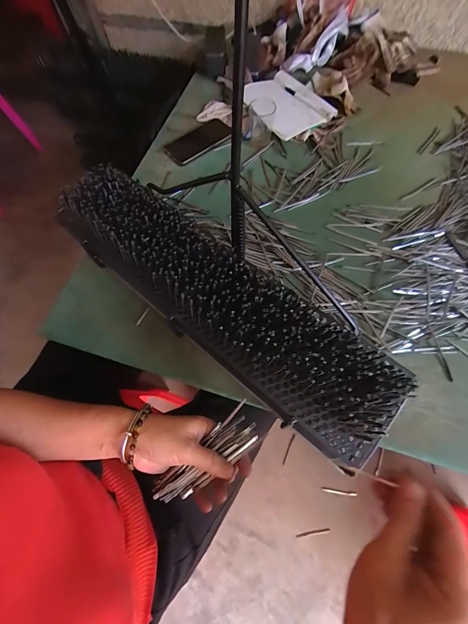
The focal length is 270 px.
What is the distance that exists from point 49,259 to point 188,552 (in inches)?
54.32

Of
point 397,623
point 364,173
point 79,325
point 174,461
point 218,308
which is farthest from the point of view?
point 364,173

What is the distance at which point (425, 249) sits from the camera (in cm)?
52.0

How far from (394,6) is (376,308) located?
87.9cm

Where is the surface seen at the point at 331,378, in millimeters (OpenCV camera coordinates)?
(112, 77, 316)

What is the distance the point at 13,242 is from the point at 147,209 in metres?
1.30

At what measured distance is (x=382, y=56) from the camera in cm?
69.9

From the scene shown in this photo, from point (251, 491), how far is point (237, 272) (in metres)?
0.83

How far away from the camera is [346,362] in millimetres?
323

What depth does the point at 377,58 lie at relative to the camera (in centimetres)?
71.4

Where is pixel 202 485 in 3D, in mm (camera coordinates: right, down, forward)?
(-35, 193, 306)

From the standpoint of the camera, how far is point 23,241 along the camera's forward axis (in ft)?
4.35

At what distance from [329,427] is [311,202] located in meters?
0.45

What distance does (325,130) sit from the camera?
2.141 feet

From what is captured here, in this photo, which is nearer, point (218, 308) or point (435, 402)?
point (218, 308)

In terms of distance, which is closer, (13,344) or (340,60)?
(340,60)

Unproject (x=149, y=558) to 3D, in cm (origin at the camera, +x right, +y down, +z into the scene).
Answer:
(-10.7, 31.3, 34.9)

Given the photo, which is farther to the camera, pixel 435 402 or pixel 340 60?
pixel 340 60

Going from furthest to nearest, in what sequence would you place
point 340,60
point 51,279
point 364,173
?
1. point 51,279
2. point 340,60
3. point 364,173

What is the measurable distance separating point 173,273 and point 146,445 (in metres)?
0.21

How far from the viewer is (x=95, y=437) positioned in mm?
293

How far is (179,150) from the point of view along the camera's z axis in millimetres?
670

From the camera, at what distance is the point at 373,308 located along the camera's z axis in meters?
0.48
